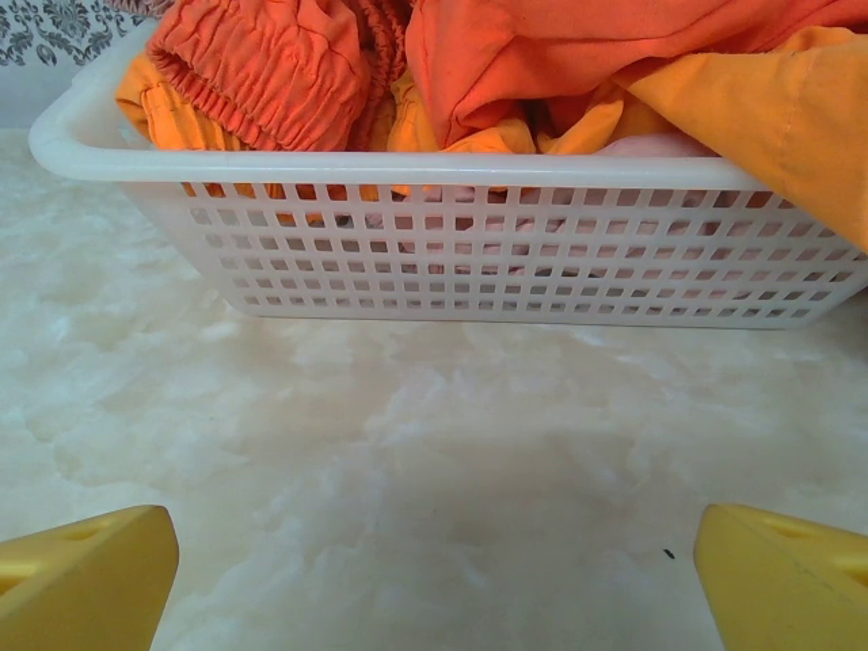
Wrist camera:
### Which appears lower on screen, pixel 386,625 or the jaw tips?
pixel 386,625

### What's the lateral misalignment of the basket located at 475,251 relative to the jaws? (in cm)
right 1.5

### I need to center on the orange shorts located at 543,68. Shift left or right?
right

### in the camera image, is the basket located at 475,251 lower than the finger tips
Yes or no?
no

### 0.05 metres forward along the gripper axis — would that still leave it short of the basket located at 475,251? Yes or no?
yes

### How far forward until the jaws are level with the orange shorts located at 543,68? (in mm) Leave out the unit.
131

